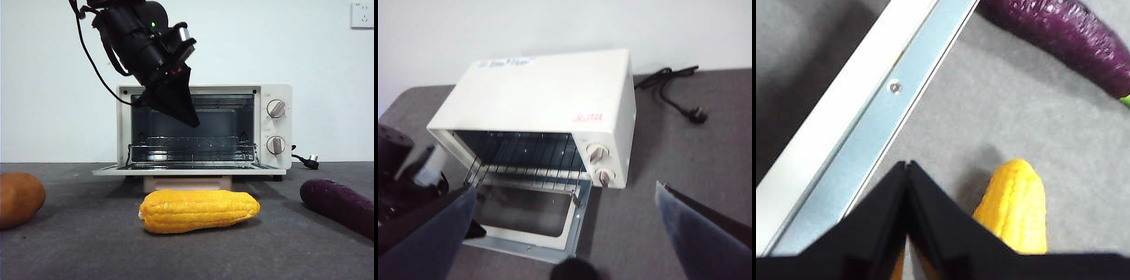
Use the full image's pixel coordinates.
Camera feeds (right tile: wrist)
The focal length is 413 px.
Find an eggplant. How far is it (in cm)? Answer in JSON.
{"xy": [1062, 29], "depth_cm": 28.5}
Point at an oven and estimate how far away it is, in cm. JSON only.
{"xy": [881, 119], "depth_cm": 20.7}
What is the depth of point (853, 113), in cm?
20.4
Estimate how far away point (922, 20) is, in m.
0.23
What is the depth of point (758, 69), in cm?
24.0
